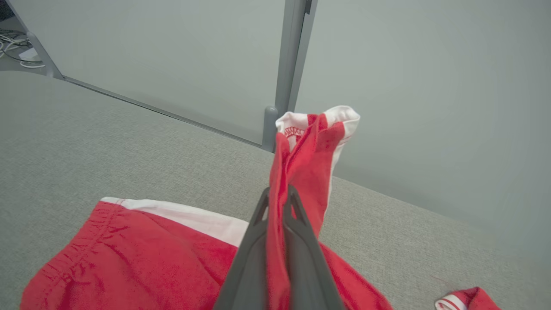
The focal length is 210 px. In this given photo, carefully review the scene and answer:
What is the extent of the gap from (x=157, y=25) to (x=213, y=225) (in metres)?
0.626

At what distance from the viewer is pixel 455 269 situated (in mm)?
231

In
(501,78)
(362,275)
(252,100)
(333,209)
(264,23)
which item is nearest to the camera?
(362,275)

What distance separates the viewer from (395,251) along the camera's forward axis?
0.237 meters

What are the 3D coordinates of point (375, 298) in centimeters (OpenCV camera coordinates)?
(9.7, 12.1, 20.0)

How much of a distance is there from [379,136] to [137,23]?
73.1 centimetres

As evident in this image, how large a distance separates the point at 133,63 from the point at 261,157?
0.709m

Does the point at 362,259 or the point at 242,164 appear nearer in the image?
the point at 362,259

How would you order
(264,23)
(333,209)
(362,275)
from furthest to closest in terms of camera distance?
(264,23)
(333,209)
(362,275)

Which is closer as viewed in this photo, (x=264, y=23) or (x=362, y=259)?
(x=362, y=259)

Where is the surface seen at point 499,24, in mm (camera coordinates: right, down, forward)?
(345, -225, 298)

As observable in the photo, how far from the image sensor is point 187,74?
2.146ft

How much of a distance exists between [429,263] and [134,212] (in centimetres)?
32.7

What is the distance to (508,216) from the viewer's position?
0.525 metres

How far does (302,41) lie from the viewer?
0.449 meters

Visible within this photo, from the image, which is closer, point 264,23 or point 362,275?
point 362,275

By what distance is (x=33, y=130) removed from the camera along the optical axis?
0.960 feet

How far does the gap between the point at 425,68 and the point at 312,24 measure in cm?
23.0

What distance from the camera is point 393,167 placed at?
1.878 feet

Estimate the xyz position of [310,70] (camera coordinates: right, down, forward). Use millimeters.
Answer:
(82, -232, 481)

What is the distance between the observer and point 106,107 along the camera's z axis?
1.132ft

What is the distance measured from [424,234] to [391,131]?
31.5 cm

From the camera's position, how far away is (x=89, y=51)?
0.764 m
